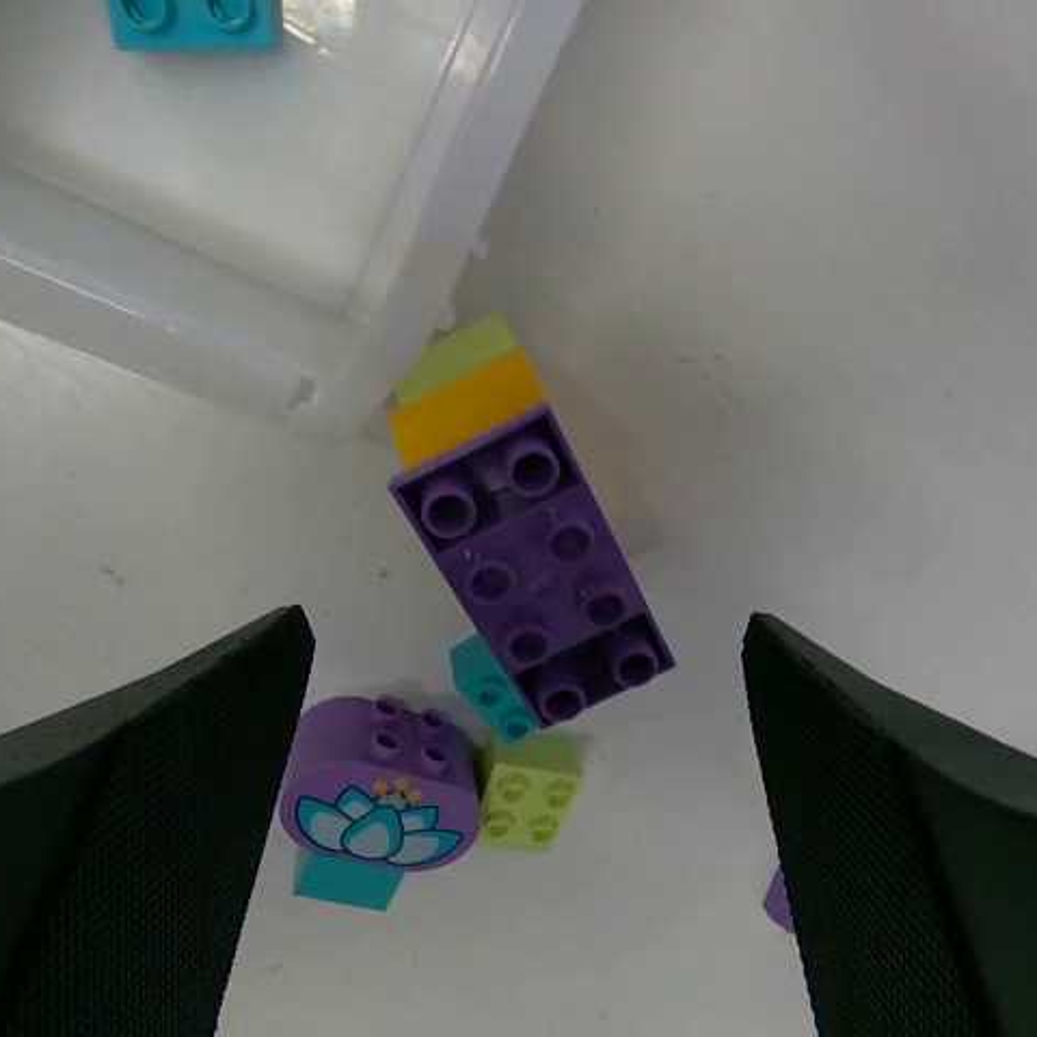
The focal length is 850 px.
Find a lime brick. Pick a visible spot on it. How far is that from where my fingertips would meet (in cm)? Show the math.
Where the fingertips would meet: at (522, 624), depth ≈ 14.9 cm
Lime brick: at (532, 791), depth ≈ 28.0 cm
Ahead = object depth - fingertip depth = 28.0 - 14.9 = 13.1 cm
Right of the fingertips ≈ -0.2 cm
Down from the fingertips ≈ 7.1 cm
Distance = √(ahead² + right² + down²) = √(13.1² + (-0.2)² + 7.1²) = 14.9 cm
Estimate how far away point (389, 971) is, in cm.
33.4
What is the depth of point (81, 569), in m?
0.240
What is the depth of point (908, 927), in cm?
8.1
